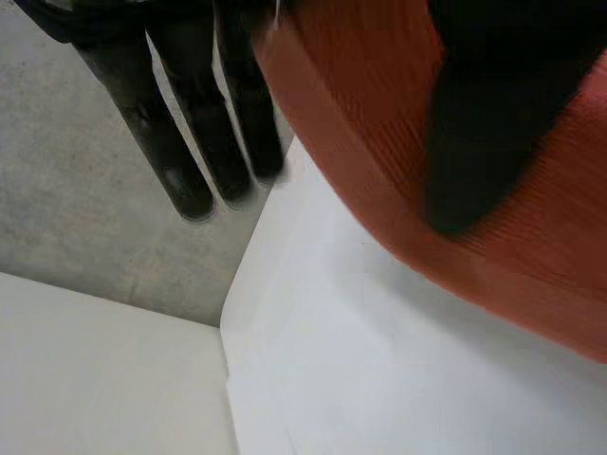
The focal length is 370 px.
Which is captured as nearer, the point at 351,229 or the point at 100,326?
the point at 351,229

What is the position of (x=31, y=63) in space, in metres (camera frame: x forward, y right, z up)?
(0.450, -0.332, 0.204)

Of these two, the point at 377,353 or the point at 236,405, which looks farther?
the point at 236,405

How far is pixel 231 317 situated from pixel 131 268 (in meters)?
0.17

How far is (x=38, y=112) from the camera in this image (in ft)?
1.52

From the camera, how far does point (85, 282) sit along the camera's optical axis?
53.0cm

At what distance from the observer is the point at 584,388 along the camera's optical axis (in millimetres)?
132

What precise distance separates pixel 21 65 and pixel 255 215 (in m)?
0.35

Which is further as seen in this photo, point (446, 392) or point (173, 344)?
point (173, 344)

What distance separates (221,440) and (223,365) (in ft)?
0.44

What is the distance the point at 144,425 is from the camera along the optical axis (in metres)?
0.34

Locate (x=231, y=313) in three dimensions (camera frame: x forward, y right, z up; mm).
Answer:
(543, -106, -121)

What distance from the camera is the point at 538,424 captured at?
14.0cm

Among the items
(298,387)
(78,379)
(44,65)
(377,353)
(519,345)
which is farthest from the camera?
(44,65)

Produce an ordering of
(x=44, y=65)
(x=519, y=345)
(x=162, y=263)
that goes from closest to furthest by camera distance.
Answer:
(x=519, y=345) < (x=44, y=65) < (x=162, y=263)

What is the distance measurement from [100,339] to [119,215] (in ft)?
0.57

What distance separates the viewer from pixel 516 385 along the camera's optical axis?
15.2cm

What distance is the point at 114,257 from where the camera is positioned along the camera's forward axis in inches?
21.02

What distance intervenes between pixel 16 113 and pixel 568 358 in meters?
0.59

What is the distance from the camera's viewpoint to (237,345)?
1.542 ft

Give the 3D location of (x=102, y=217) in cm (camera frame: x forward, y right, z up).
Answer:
(51.7, -28.1, 1.8)

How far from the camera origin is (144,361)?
0.43 m

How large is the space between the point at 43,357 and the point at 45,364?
0.037 feet
